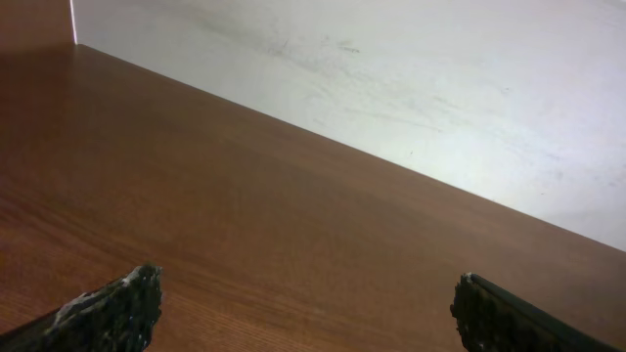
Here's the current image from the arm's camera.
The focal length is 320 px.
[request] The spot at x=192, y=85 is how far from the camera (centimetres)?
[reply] 63.3
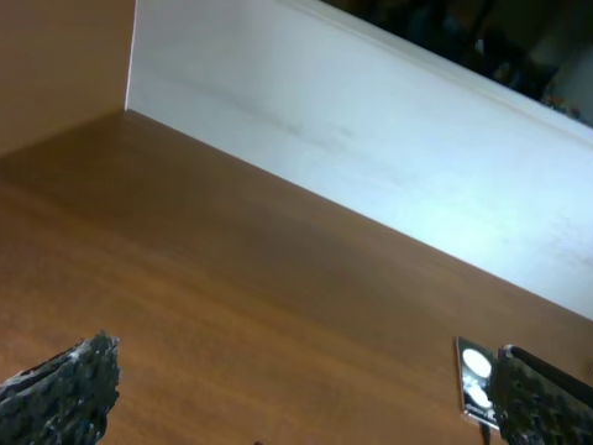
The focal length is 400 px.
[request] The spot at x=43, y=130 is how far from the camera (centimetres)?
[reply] 74.9
